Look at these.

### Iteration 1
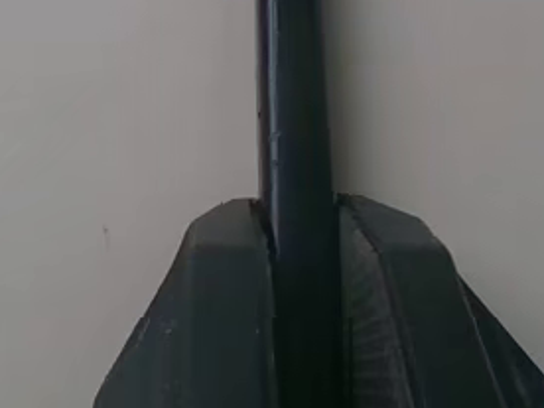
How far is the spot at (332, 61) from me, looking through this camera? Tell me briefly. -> The depth is 115 mm.
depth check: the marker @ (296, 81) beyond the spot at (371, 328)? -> yes
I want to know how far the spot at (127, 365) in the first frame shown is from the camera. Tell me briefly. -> Roughly 71 mm from the viewpoint.

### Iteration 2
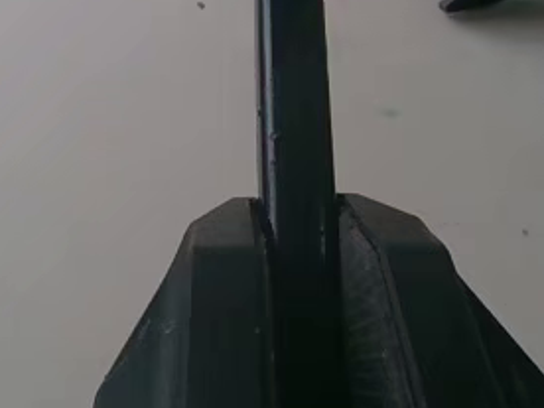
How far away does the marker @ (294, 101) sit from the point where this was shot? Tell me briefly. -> Estimated at 98 mm.
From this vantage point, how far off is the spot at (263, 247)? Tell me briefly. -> About 80 mm.
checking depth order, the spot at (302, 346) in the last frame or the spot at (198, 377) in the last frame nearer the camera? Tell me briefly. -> The spot at (198, 377) in the last frame is closer.
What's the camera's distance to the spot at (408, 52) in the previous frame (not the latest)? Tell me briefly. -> The depth is 115 mm.
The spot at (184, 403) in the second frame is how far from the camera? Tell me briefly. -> The spot at (184, 403) in the second frame sits about 61 mm away.
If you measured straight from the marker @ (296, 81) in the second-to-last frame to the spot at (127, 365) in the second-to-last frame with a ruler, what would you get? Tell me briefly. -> My estimate is 45 mm.
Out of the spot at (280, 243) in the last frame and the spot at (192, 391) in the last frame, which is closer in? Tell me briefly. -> The spot at (192, 391) in the last frame is closer to the camera.
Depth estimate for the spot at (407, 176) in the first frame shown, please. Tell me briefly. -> 109 mm from the camera.
